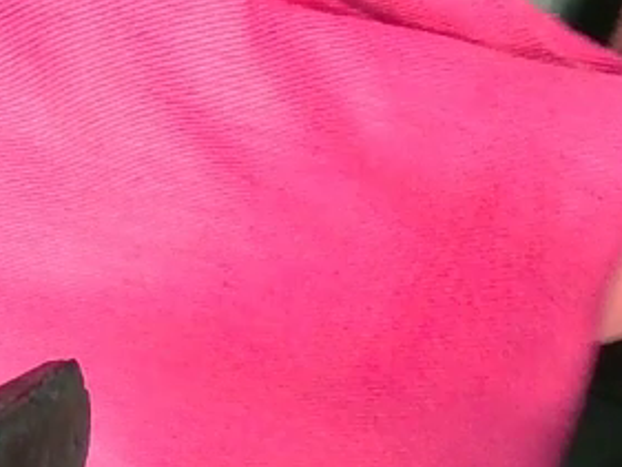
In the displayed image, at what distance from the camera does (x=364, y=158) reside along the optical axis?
0.23m

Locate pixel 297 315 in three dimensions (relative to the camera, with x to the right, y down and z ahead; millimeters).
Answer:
(-3, 20, 236)

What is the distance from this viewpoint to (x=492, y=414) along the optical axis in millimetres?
216

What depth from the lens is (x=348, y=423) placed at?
9.18 inches

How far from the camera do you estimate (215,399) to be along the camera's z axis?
0.798 feet

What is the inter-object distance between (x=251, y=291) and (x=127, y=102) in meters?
0.05

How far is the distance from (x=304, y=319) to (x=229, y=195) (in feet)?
0.12

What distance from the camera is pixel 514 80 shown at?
0.711 feet

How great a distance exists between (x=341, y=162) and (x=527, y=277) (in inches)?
2.02

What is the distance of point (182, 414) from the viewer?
0.24m

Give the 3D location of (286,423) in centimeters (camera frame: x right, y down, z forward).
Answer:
(-0.6, 4.8, 23.9)

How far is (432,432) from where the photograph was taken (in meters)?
0.22

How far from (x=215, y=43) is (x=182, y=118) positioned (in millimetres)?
19

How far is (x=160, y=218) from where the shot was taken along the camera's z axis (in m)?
0.23

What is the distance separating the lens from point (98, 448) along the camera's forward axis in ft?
0.81

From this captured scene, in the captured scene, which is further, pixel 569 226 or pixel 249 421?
pixel 249 421

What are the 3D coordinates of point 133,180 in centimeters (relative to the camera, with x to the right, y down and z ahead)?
(-4.0, -1.2, 22.7)

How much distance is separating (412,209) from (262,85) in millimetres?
45
